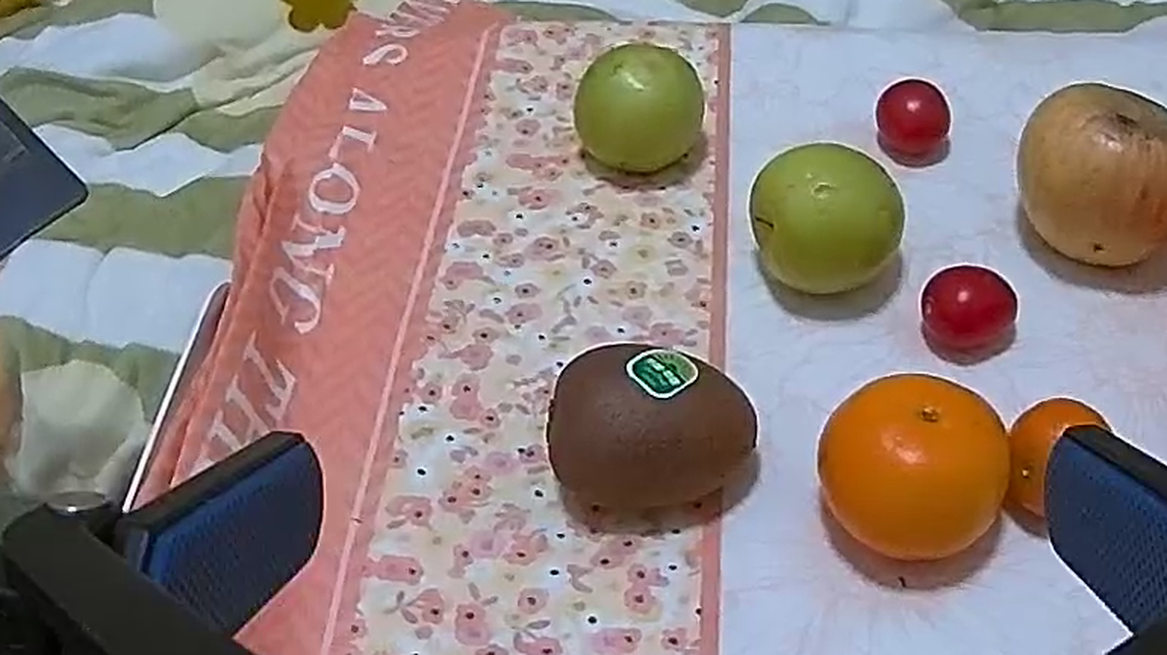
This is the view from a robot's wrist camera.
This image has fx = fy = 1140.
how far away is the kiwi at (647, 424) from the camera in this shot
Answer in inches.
About 13 in
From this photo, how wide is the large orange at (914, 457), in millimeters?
About 56 mm
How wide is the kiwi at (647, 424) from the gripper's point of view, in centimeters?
About 6 cm
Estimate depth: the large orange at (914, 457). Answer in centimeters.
About 31 cm
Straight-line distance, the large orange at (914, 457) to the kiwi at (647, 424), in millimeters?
About 77 mm
